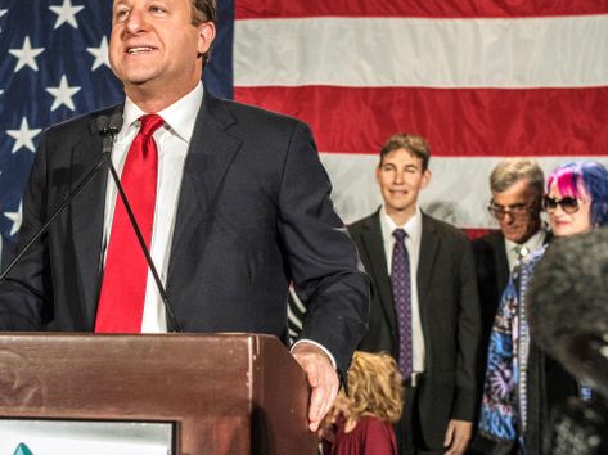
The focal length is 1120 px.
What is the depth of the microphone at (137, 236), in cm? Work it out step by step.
Edges: (154, 115), (132, 333)
True size across the view ≈ 33.7 cm
Apparent size = √((154 - 132)² + (333 - 115)²) = 219 px
Depth = focal length × true size / apparent size = 1120 × 33.7 / 219 = 172.3 cm
